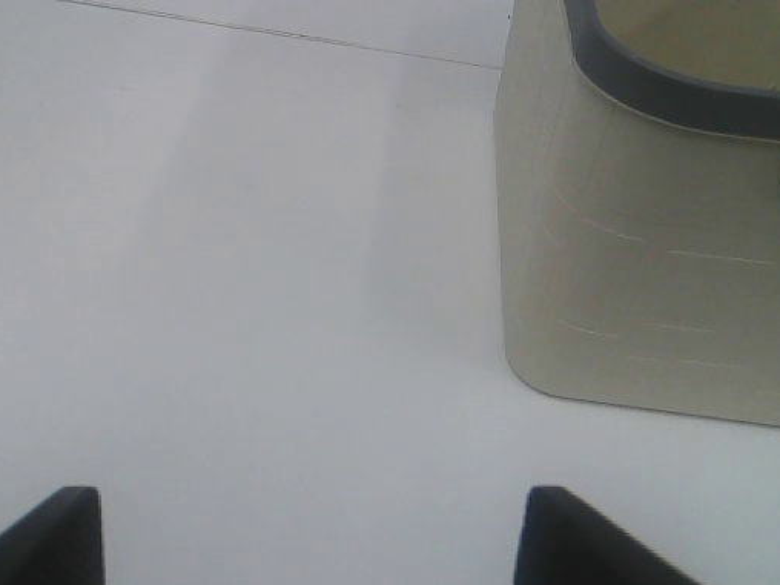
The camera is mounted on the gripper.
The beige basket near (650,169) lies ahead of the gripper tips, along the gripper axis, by 8.4 in.
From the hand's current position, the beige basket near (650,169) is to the right.
